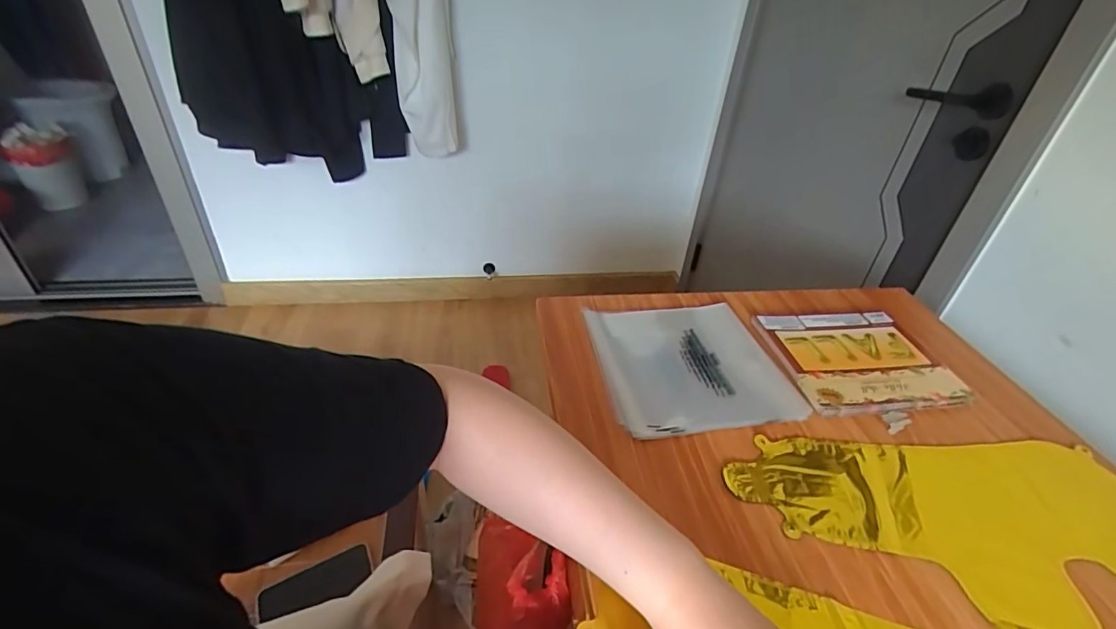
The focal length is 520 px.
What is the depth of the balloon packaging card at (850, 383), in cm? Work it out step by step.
Endpoints: (755, 317), (972, 397)
Physical span ≈ 27.9 cm
Span in the image = √((972 − 755)² + (397 − 317)²) = 231 px
Depth = focal length × physical span / span in the image = 520 × 27.9 / 231 = 62.8 cm
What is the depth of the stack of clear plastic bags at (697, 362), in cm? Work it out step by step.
Endpoints: (616, 414), (799, 391)
Physical span ≈ 21.3 cm
Span in the image = √((799 − 616)² + (414 − 391)²) = 184 px
Depth = focal length × physical span / span in the image = 520 × 21.3 / 184 = 60.2 cm
